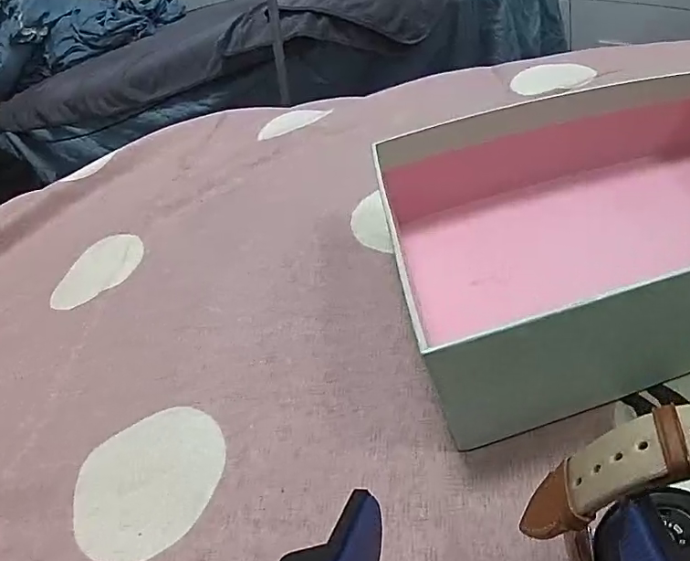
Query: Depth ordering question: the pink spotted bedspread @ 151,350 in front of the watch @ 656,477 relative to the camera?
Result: no
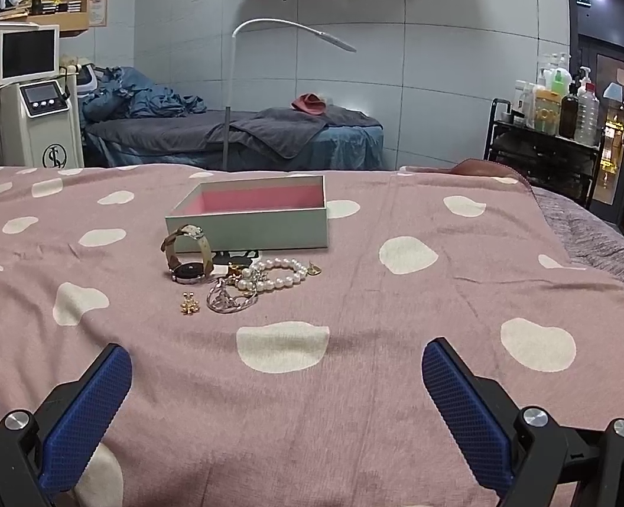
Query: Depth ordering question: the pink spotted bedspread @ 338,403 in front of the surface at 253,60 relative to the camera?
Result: yes
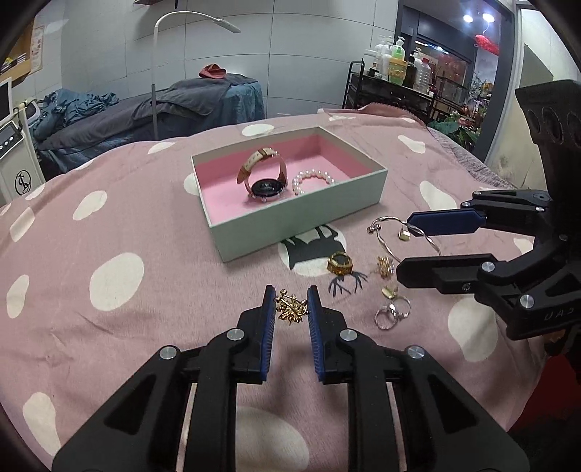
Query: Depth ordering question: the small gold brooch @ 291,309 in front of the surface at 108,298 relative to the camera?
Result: yes
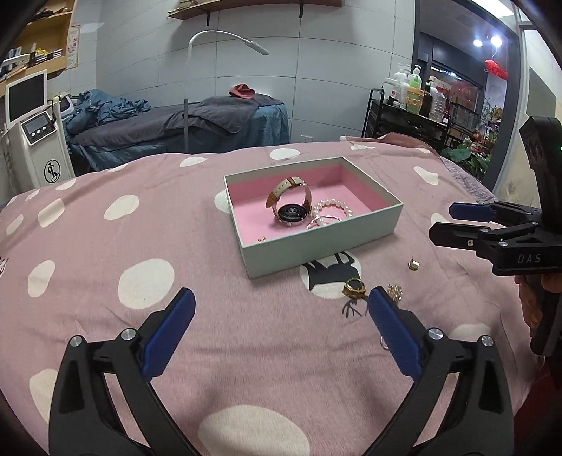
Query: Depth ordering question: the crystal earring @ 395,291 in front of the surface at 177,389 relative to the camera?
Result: no
